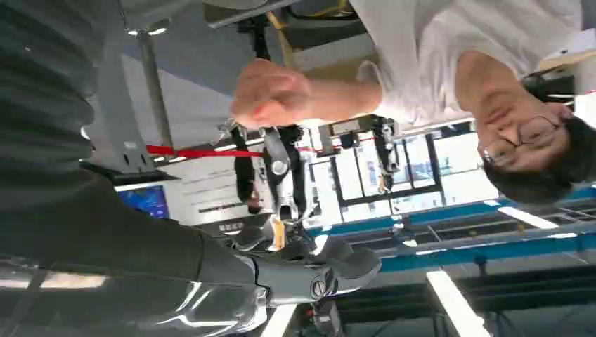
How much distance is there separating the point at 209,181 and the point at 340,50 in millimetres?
5895

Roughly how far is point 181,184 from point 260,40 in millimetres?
6810

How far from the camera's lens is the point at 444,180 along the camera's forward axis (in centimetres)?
744.2

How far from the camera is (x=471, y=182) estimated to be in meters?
7.258

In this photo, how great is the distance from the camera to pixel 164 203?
832.1cm

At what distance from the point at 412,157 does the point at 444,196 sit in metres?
1.219

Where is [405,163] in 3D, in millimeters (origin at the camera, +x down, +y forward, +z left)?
(-203, 7726, -2714)

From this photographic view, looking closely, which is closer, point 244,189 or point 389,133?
point 389,133

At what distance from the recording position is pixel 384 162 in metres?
4.051

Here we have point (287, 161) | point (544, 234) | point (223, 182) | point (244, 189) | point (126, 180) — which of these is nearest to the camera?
point (126, 180)

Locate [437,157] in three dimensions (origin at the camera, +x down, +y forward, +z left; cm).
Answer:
(-33.4, 743.4, -341.0)

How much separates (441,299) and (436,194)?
5204mm

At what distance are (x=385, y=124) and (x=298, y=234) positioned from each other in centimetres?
250.6

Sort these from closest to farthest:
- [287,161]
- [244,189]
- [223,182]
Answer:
[287,161] < [244,189] < [223,182]

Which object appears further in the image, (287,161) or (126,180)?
(287,161)

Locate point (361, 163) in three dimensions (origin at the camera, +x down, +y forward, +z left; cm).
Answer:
(-18.7, 783.3, -162.4)

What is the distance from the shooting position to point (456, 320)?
2.475 metres

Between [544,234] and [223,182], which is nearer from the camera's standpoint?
[544,234]

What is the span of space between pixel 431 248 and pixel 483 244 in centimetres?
64.0

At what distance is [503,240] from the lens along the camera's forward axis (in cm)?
390.3

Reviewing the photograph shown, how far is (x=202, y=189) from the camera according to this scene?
26.074 ft

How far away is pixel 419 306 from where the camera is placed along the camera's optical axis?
323.8cm

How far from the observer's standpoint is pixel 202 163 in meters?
7.861
